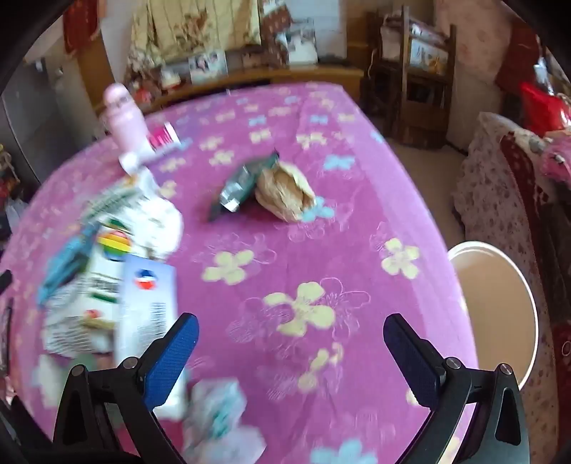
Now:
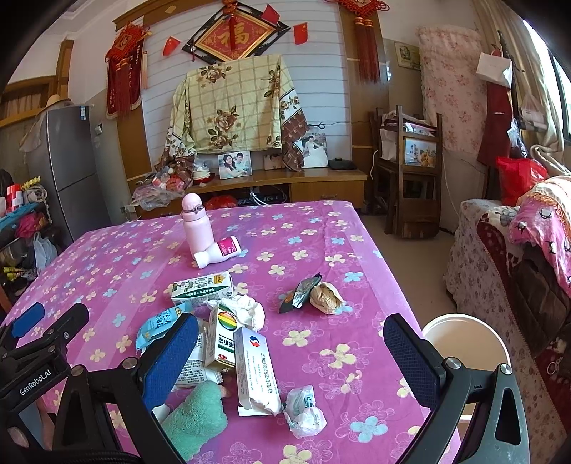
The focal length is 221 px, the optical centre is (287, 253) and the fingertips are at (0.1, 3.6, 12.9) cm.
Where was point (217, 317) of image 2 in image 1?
[97, 242]
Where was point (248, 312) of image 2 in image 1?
[159, 225]
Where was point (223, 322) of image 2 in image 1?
[108, 249]
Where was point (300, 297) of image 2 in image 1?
[234, 189]
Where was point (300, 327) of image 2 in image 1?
[235, 246]
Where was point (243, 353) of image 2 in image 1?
[122, 305]
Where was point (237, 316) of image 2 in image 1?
[135, 234]
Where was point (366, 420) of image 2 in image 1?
[341, 448]
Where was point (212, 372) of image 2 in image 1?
[98, 335]
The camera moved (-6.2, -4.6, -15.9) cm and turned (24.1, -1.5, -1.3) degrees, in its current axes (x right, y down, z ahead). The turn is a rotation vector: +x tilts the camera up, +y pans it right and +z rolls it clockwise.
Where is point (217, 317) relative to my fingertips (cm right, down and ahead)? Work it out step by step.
Match in image 1: (97, 242)
Lens distortion: too large to triangulate
Estimated depth: about 29.7 cm
Right of the camera: about -10.1 cm
Down from the camera: about 9.2 cm
Offset = (right, down, depth) - fingertips = (-10.1, 9.2, 29.7) - (0.1, 3.6, 12.9) = (-10.2, 5.6, 16.8) cm
Would closing now pinch that exact spot? no
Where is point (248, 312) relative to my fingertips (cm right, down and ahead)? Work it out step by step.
Match in image 1: (159, 225)
Lens distortion: too large to triangulate
Estimated depth: about 34.3 cm
Right of the camera: about -6.3 cm
Down from the camera: about 9.4 cm
Offset = (right, down, depth) - fingertips = (-6.3, 9.4, 34.3) - (0.1, 3.6, 12.9) = (-6.4, 5.8, 21.4) cm
Would closing now pinch that exact spot? no
